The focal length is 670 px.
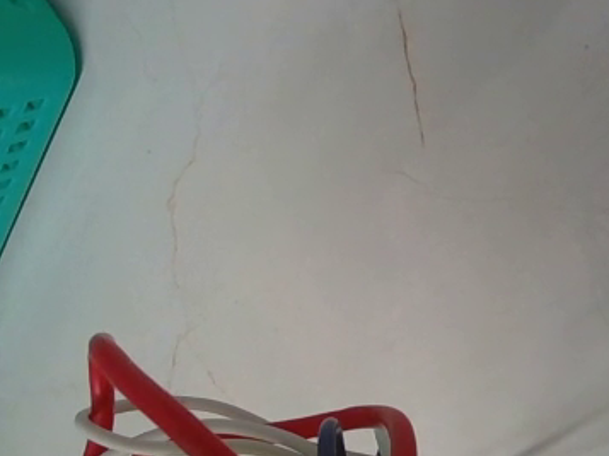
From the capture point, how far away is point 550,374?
0.16 meters

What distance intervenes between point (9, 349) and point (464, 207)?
0.850 feet

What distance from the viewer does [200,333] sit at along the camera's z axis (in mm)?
242

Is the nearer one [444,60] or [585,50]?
[585,50]

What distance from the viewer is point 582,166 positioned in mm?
145

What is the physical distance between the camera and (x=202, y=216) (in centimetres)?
22.8

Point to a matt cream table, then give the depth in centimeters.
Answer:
(546, 108), 14.9 centimeters

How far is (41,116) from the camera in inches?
9.96

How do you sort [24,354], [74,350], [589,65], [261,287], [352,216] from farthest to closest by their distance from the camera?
1. [24,354]
2. [74,350]
3. [261,287]
4. [352,216]
5. [589,65]

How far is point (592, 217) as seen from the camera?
146 millimetres

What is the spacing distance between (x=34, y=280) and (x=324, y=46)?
0.620ft

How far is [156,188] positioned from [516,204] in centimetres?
13.2

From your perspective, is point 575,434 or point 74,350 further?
point 74,350

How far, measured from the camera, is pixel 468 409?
17.5 centimetres

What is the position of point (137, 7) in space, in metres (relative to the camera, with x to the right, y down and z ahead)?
(-0.053, -0.070, 0.229)

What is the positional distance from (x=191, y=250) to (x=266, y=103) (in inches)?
2.45

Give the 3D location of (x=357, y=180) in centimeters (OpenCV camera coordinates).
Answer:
(1.5, -1.3, 18.6)

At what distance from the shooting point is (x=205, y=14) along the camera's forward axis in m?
0.21
